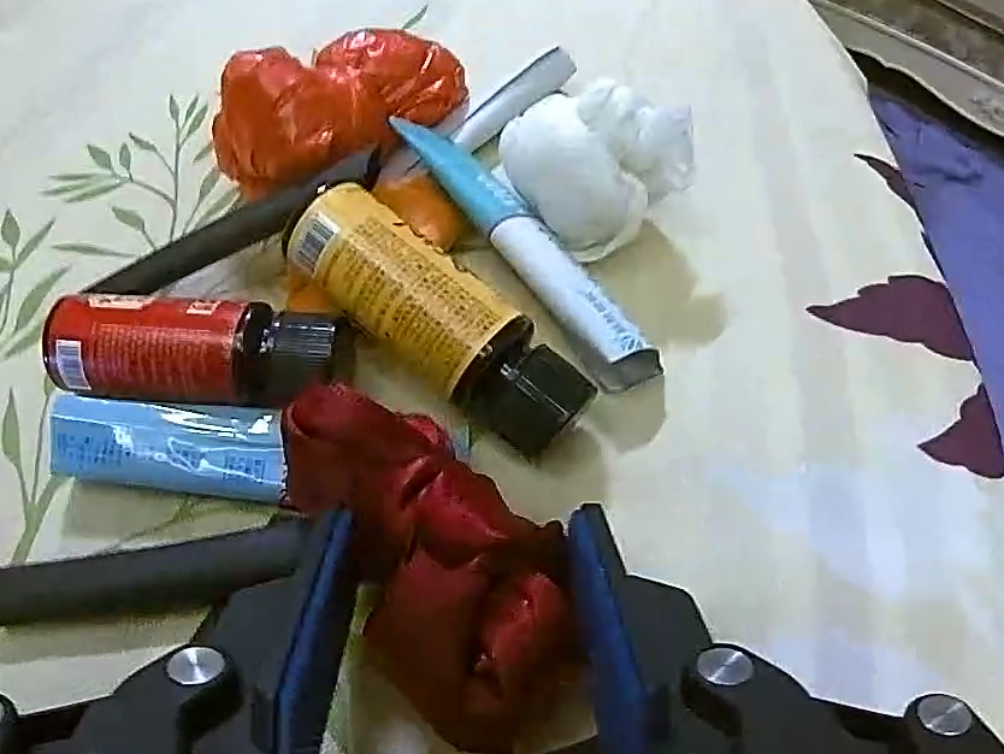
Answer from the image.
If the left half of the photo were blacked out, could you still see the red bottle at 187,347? No
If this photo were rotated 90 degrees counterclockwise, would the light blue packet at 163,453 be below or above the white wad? Below
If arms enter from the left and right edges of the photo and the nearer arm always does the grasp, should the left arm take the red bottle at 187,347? Yes
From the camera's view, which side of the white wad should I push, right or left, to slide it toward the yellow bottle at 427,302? Right
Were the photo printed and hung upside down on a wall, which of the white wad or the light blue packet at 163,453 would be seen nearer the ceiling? The light blue packet
